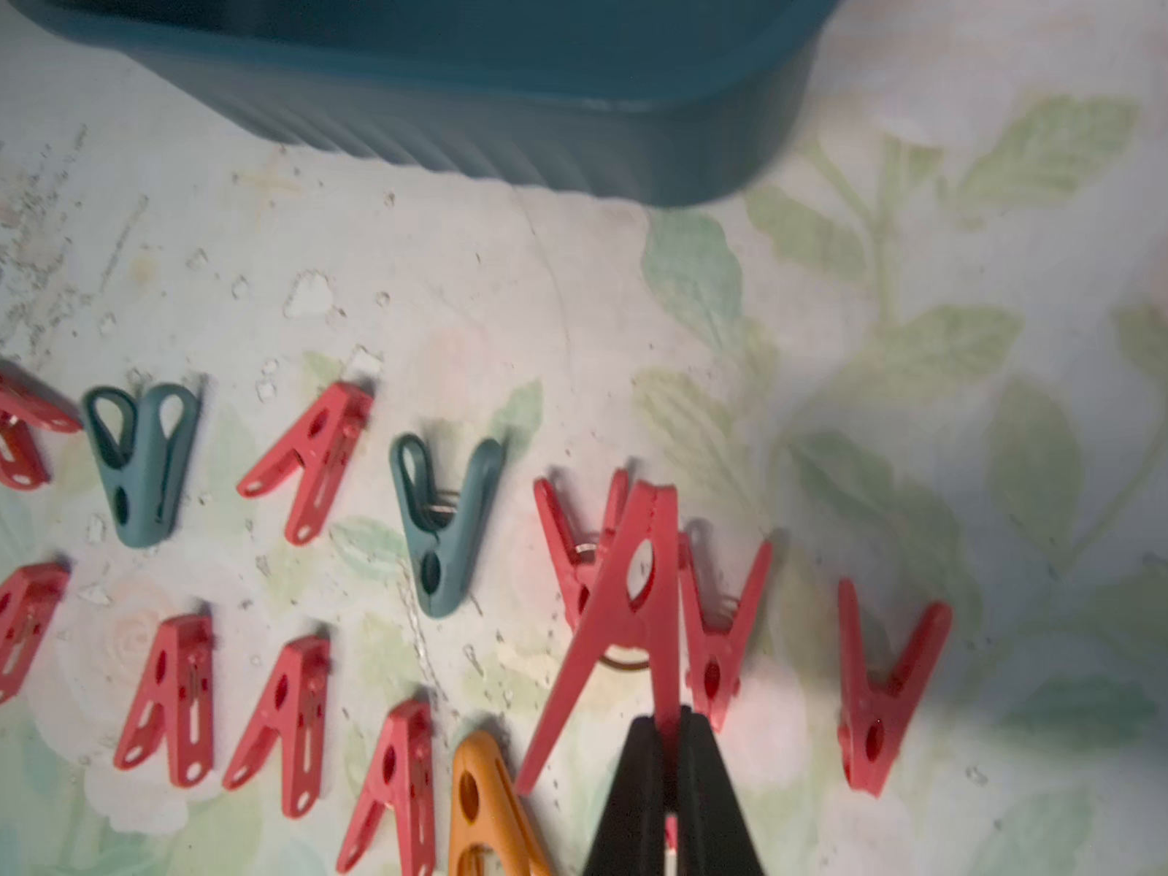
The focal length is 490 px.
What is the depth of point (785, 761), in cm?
15.5
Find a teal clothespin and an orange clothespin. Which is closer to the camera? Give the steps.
Teal clothespin: at (143, 458), depth ≈ 18.1 cm
Orange clothespin: at (488, 816), depth ≈ 15.4 cm
Comparison: 15.4 < 18.1
Closer to the camera: orange clothespin
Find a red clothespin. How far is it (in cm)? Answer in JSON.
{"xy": [313, 448], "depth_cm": 17.4}
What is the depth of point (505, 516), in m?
0.174
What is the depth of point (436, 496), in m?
0.178
